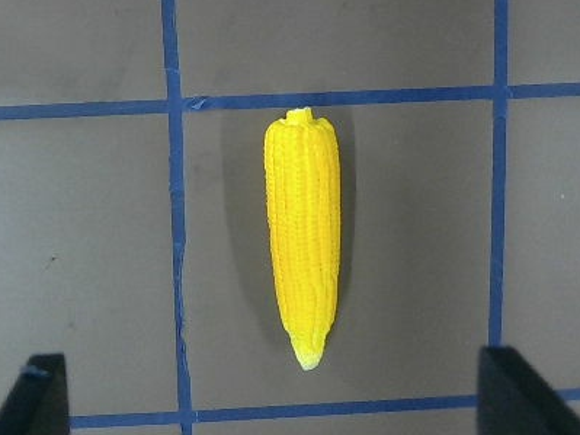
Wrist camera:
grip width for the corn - 2 in
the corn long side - 7 in
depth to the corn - 18 in
